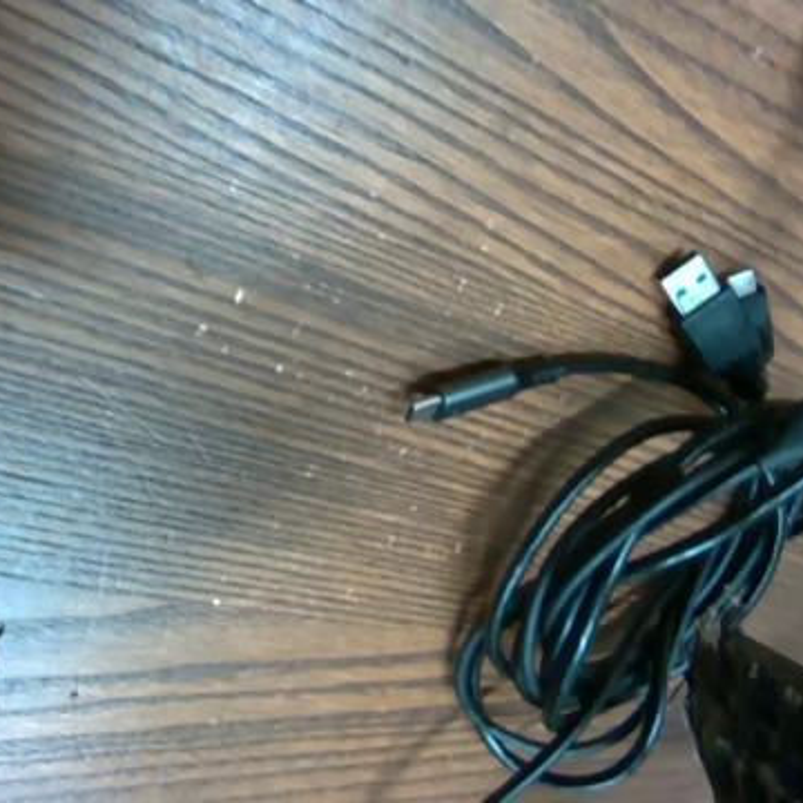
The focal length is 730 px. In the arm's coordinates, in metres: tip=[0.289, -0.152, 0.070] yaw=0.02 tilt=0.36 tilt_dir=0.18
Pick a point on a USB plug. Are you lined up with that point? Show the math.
USB plug: at (719, 311)
Going straight down, the gripper lands at: (218, 418)
Offset right in the image ≈ 0.137 m
Offset up in the image ≈ 0.015 m
Image right, in the arm's axes = (cos(yaw), sin(yaw)) = (cos(0.02), sin(0.02)) = (1.000, 0.020)
Image up, in the arm's axes = (-sin(yaw), cos(yaw)) = (-0.020, 1.000)
Move = offset right × image right + offset up × image up = 0.137 × (1.000, 0.020) + 0.015 × (-0.020, 1.000) = (0.137, 0.018) m
Goal = tip + move = (0.289, -0.152) + (0.137, 0.018) = (0.426, -0.134) m
Distance to move = √(0.137² + 0.018²) = 0.138 m
Lined up (within 0.02 m)? 0.138 ≥ 0.02, so no
